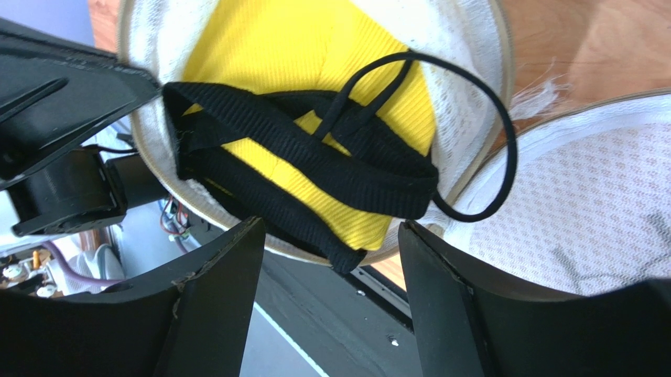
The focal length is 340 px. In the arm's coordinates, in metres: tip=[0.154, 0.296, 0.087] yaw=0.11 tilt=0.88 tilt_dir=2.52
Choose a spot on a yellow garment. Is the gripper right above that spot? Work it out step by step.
Yellow garment: pixel (278, 45)
Spot straight below the gripper: (329, 226)
Offset right in the picture ≈ -0.029 m
Offset up in the picture ≈ 0.076 m
Picture right, in the arm's axes = (cos(yaw), sin(yaw)) = (cos(0.11), sin(0.11)) = (0.994, 0.110)
Picture up, in the arm's axes = (-sin(yaw), cos(yaw)) = (-0.110, 0.994)
Move = offset right × picture right + offset up × picture up = -0.029 × (0.994, 0.110) + 0.076 × (-0.110, 0.994) = (-0.037, 0.072) m
Goal = tip + move = (0.154, 0.296) + (-0.037, 0.072) = (0.117, 0.368) m
Distance to move = √((-0.037)² + 0.072²) = 0.081 m
Lined up (within 0.02 m)? 0.081 ≥ 0.02, so no
